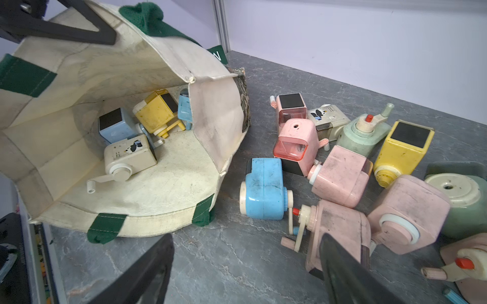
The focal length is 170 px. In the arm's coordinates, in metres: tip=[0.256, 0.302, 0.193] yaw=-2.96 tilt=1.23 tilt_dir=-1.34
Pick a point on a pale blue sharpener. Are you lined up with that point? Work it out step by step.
Pale blue sharpener: at (266, 198)
Going straight down, the gripper lands at: (259, 290)
Gap right in the picture ≈ 0.017 m
Gap up in the picture ≈ 0.090 m
Picture right, in the arm's axes = (cos(yaw), sin(yaw)) = (cos(-2.96), sin(-2.96)) = (-0.984, -0.181)
Picture up, in the arm's axes = (-sin(yaw), cos(yaw)) = (0.181, -0.984)
Move = gap right · picture right + gap up · picture up = 0.017 · (-0.984, -0.181) + 0.090 · (0.181, -0.984) = (0.000, -0.092) m
New position = tip + move = (0.256, 0.302) + (0.000, -0.092) = (0.256, 0.210) m
Length of the move = √(0.000² + (-0.092)²) = 0.092 m
Lined up (within 0.02 m)? 0.092 ≥ 0.02, so no
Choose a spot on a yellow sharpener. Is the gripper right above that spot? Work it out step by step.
Yellow sharpener: at (408, 139)
Going straight down, the gripper lands at: (259, 290)
Gap right in the picture ≈ 0.223 m
Gap up in the picture ≈ 0.150 m
Picture right, in the arm's axes = (cos(yaw), sin(yaw)) = (cos(-2.96), sin(-2.96)) = (-0.984, -0.181)
Picture up, in the arm's axes = (-sin(yaw), cos(yaw)) = (0.181, -0.984)
Move = gap right · picture right + gap up · picture up = 0.223 · (-0.984, -0.181) + 0.150 · (0.181, -0.984) = (-0.192, -0.188) m
New position = tip + move = (0.256, 0.302) + (-0.192, -0.188) = (0.064, 0.114) m
Length of the move = √((-0.192)² + (-0.188)²) = 0.269 m
Lined up (within 0.02 m)? 0.269 ≥ 0.02, so no
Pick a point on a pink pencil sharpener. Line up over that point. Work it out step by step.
Pink pencil sharpener: at (406, 217)
Going straight down, the gripper lands at: (259, 290)
Gap right in the picture ≈ 0.168 m
Gap up in the picture ≈ 0.051 m
Picture right, in the arm's axes = (cos(yaw), sin(yaw)) = (cos(-2.96), sin(-2.96)) = (-0.984, -0.181)
Picture up, in the arm's axes = (-sin(yaw), cos(yaw)) = (0.181, -0.984)
Move = gap right · picture right + gap up · picture up = 0.168 · (-0.984, -0.181) + 0.051 · (0.181, -0.984) = (-0.156, -0.081) m
New position = tip + move = (0.256, 0.302) + (-0.156, -0.081) = (0.100, 0.221) m
Length of the move = √((-0.156)² + (-0.081)²) = 0.176 m
Lined up to begin with (within 0.02 m)? 0.176 ≥ 0.02, so no
